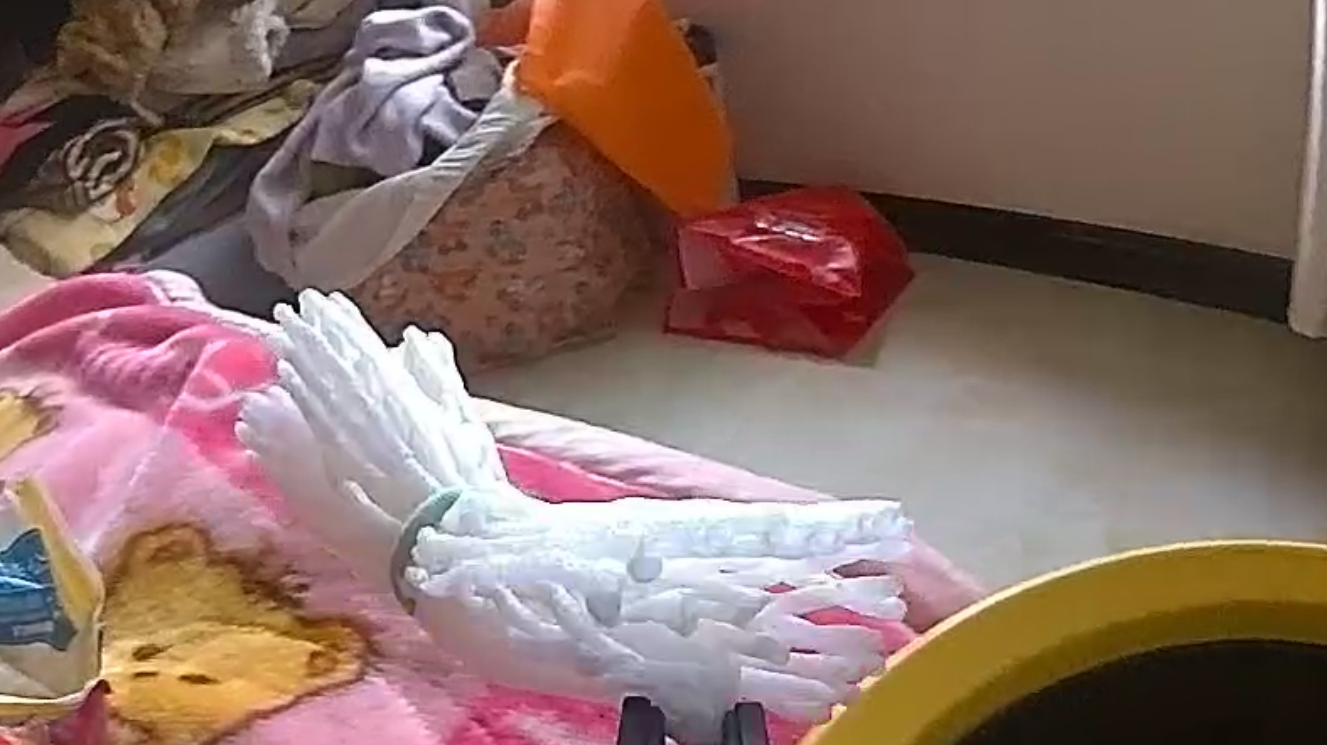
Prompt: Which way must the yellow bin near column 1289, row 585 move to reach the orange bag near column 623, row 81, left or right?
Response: Left

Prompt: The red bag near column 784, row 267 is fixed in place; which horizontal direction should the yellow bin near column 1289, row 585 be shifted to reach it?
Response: Left

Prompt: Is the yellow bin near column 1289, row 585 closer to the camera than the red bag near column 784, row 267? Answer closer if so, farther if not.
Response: Closer

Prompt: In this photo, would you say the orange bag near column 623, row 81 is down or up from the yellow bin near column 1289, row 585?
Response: Up

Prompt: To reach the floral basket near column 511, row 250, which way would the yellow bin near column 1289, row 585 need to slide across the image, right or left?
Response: Left

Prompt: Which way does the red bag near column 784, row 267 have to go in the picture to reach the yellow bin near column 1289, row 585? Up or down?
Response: Down

